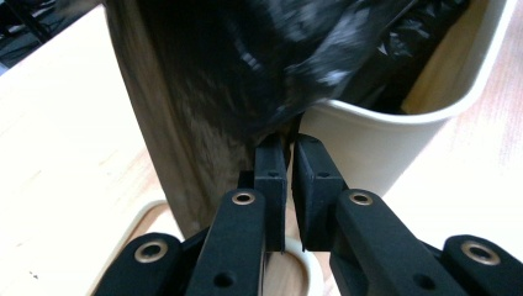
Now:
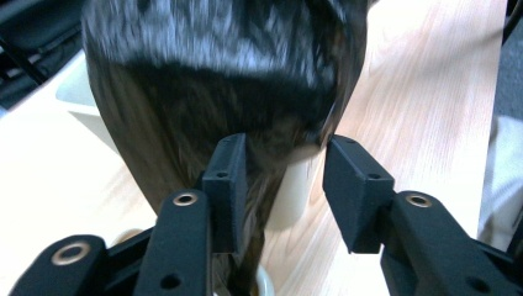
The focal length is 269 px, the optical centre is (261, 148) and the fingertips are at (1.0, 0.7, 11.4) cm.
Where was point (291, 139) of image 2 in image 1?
[446, 88]
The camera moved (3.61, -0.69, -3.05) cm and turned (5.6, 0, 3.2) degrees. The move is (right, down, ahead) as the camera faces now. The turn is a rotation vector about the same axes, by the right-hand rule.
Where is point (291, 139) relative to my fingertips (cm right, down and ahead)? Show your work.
Same point in image 1: (446, 88)
Lens distortion: small
Corrected for the turn = (446, 88) rotated by (-5.6, 0, -3.2) degrees = (440, 105)
Disparity in x = 440 - 291 = 149 px
Pixels from centre = 440 - 261 = 179 px
Depth = (focal length * move right - pixels from centre * move ahead) / disparity = (269 * 3.61 - 179 * (-3.05)) / 149 = (971.09 - (-545.95)) / 149 = 1517.04 / 149 = 10.2 cm
Right of the camera = (x - centre x) * depth / focal length = (291 - 261) * 10.2 / 269 = 1.1 cm
Down from the camera = (y - centre y) * depth / focal length = (139 - 148) * 10.2 / 269 = -0.3 cm
Offset = (right, down, depth) - fingertips = (1.1, -0.3, 10.2) - (1.0, 0.7, 11.4) = (0.1, -1.0, -1.2) cm
Would the fingertips close on that exact spot? maybe
